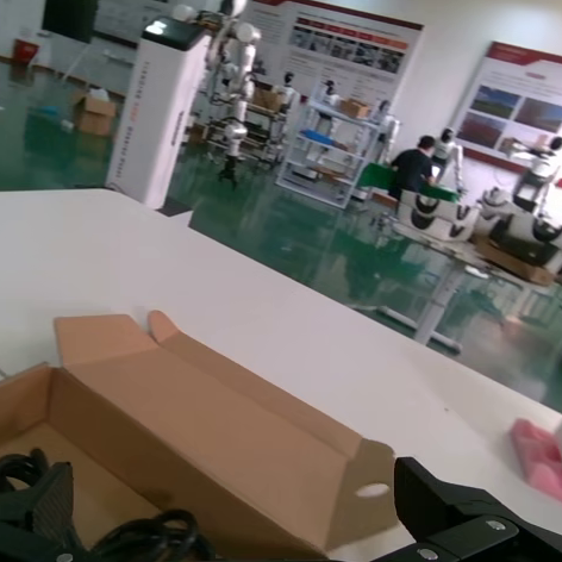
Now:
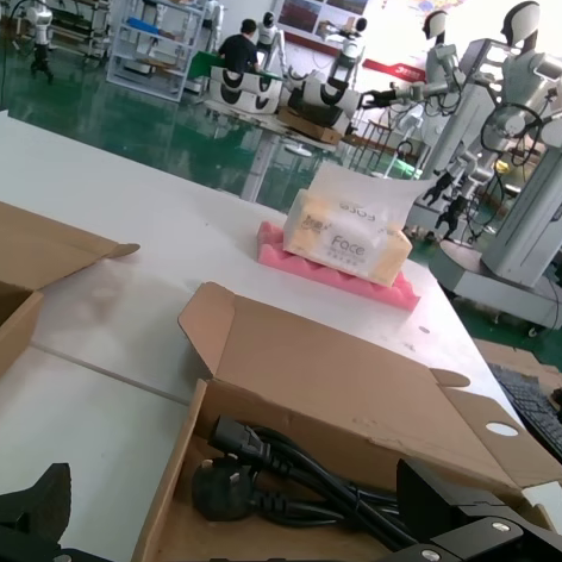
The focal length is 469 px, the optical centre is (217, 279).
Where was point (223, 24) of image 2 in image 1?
[397, 137]
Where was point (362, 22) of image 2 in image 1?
[558, 140]
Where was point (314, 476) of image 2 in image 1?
out of view
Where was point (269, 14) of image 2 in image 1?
[448, 130]
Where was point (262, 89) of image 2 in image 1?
[459, 218]
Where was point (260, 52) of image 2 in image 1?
[435, 167]
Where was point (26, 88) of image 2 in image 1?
[202, 185]
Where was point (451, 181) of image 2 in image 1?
out of view
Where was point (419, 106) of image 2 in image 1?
out of view
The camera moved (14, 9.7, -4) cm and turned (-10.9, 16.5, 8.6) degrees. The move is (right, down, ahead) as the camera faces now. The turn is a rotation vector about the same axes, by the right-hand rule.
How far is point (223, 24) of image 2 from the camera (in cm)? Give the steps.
Match in image 1: (397, 137)
Lens distortion: small
Corrected for the turn = (397, 137) rotated by (10.9, -16.5, -8.6) degrees = (232, 28)
Parallax in x = 232 - 223 = 9 px, too small to triangulate
Depth ≈ 600.1 cm
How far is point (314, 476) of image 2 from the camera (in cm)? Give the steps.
Match in image 1: out of view, so can't triangulate
Depth ≈ 30.0 cm
